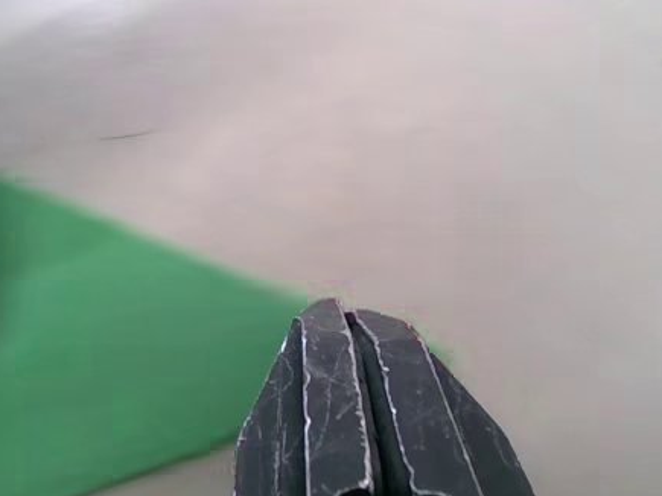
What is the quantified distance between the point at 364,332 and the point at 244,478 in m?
0.025

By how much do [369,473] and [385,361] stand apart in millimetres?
16

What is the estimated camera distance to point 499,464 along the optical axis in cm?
6.3

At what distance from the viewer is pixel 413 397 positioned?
0.068 m

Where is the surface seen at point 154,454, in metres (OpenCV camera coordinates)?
(-0.029, 0.033, 0.095)

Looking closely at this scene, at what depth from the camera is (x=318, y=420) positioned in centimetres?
6.4

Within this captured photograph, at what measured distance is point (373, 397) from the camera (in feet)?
0.225

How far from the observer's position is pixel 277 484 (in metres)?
0.061

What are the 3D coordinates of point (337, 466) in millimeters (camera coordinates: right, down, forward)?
(1, 22, 60)

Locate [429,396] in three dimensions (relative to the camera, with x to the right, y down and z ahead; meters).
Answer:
(0.011, 0.017, 0.068)

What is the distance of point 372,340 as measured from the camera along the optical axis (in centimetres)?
7.7

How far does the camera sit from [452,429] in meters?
0.065

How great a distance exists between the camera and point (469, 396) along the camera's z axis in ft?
0.233

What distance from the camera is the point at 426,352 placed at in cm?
7.6
